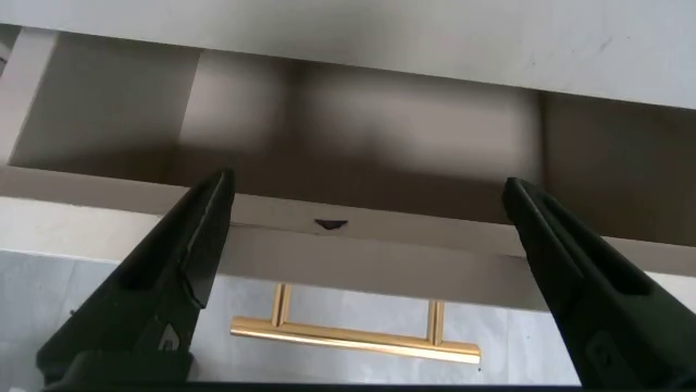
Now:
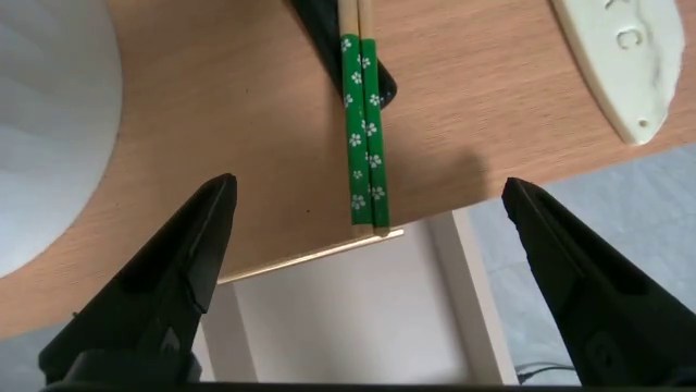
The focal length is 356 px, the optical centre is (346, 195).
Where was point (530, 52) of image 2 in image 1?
out of view
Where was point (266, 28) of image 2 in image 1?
out of view
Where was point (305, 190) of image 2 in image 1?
out of view
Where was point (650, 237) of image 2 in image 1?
out of view
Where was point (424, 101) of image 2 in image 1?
out of view
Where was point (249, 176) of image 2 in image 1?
out of view
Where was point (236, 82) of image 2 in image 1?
out of view
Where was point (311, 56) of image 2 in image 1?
out of view
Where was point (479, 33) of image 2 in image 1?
out of view
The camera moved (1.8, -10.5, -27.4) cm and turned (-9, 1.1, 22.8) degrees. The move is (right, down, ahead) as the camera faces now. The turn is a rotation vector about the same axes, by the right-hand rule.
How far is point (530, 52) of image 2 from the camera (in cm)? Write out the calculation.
Match in image 1: out of view, so can't triangulate
Depth: about 16.2 cm
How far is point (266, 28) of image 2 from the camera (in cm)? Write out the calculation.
Match in image 1: out of view, so can't triangulate
Depth: about 17.0 cm
